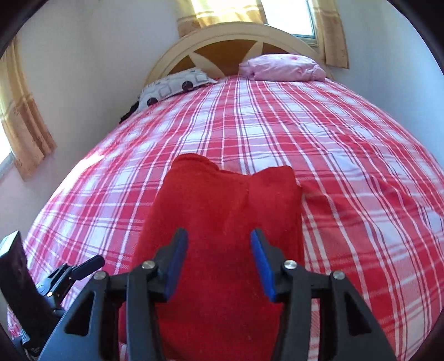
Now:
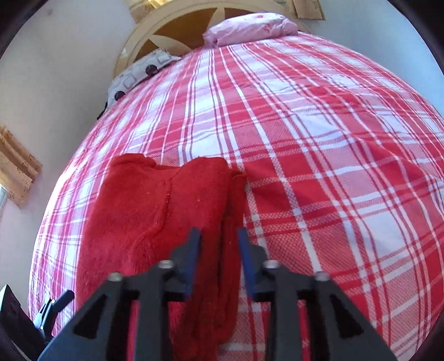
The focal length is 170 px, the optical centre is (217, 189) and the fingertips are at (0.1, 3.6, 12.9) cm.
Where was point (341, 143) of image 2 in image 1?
[360, 177]
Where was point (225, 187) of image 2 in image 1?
[296, 194]
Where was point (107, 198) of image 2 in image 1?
[175, 188]
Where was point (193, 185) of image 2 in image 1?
[268, 190]
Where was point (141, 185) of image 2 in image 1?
[213, 183]
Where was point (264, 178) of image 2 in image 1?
[314, 192]
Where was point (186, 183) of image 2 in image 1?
[261, 187]
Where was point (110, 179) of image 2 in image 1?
[177, 171]
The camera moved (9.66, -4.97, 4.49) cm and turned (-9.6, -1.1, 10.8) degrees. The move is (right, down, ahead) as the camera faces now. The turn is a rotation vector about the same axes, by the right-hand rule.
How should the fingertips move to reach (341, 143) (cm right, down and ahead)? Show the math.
Same point in image 1: (360, 177)
Lens distortion: too large to triangulate
Depth by eye ≈ 16.6 cm
Right of the camera ≈ 15.6 cm
Down from the camera ≈ -5.8 cm
Offset = (right, down, depth) − fingertips = (15.6, -5.8, 16.6) − (0.1, 3.6, 12.9) = (15.5, -9.4, 3.7) cm
Between the fingers? no
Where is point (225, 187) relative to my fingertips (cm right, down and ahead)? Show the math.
Same point in image 1: (296, 194)
Lens distortion: too large to triangulate
Depth by eye ≈ 14.6 cm
Right of the camera = (x − centre x) × depth ÷ focal length = (225 − 217) × 14.6 ÷ 170 = 0.7 cm
Down from the camera = (y − centre y) × depth ÷ focal length = (187 − 189) × 14.6 ÷ 170 = -0.2 cm
Offset = (right, down, depth) − fingertips = (0.7, -0.2, 14.6) − (0.1, 3.6, 12.9) = (0.6, -3.8, 1.7) cm
Between the fingers? no
